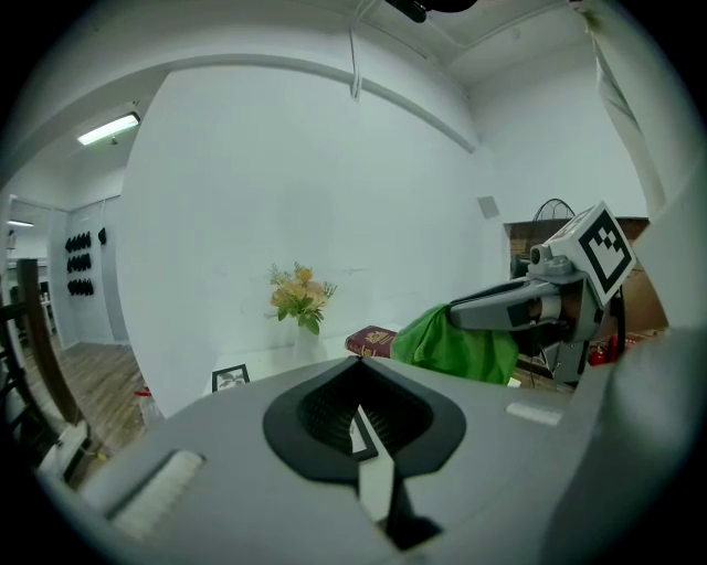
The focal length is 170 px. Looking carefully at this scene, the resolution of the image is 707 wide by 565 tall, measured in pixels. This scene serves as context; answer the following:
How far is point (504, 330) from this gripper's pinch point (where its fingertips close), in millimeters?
124

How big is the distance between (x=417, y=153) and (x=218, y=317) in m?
1.314

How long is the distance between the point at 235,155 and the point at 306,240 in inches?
17.34

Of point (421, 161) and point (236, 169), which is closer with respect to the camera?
point (236, 169)

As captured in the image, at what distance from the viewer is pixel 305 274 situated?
42.7cm

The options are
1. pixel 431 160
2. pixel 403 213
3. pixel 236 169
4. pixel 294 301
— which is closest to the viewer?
pixel 294 301

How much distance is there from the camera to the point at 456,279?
110.6cm

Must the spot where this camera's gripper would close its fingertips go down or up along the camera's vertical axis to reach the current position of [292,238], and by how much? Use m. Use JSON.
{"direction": "up", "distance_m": 0.209}

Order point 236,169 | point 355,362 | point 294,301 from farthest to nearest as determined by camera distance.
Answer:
point 236,169 → point 294,301 → point 355,362

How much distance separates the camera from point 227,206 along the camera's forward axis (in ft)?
1.565

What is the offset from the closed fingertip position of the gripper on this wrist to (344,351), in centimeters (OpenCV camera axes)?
(-5.2, 21.3, 47.8)

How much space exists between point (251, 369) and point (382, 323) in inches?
23.91

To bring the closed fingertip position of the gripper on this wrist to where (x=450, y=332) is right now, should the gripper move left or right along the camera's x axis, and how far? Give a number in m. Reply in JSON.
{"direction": "right", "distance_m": 0.090}

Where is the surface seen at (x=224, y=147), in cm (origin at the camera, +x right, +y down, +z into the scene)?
(-49.5, -50.3, 43.0)

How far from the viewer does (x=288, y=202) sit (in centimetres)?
57.6

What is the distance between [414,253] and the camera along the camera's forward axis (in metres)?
0.885

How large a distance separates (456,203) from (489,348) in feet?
4.190

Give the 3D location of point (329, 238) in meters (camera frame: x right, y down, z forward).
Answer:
(-0.107, -0.168, 0.665)

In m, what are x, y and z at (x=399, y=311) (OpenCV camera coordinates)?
(0.233, 0.171, 0.867)

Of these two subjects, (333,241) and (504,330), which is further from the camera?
(333,241)

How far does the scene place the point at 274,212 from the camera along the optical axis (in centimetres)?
55.7

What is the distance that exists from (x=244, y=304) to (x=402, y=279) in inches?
28.80

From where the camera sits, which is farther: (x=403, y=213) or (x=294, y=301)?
(x=403, y=213)

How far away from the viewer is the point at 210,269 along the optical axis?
0.475 meters

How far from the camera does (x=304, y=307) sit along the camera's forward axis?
0.381 metres

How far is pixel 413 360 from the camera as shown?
16.2 cm

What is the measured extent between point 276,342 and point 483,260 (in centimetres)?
170.6
